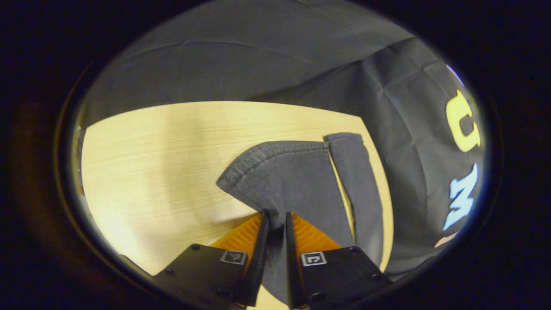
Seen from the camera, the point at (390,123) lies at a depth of 60.6 centimetres.
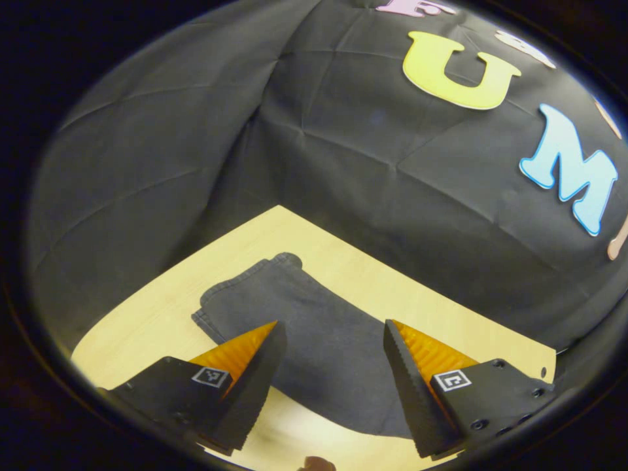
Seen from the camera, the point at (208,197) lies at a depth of 107.2 centimetres.
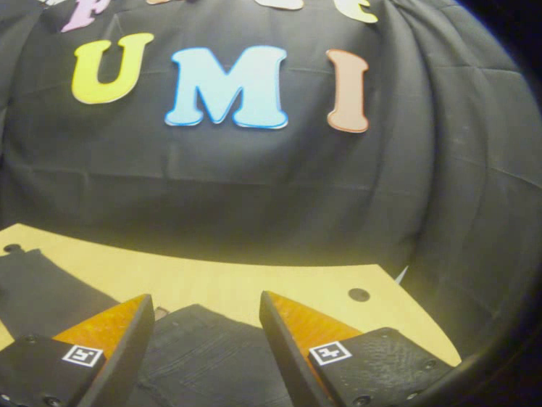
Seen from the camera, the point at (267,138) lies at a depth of 64.4 centimetres.
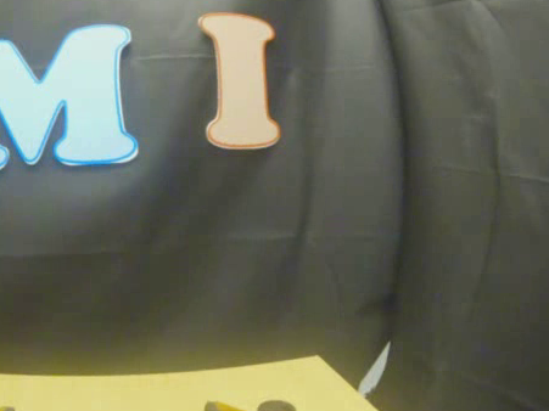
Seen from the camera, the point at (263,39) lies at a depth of 73.4 centimetres.
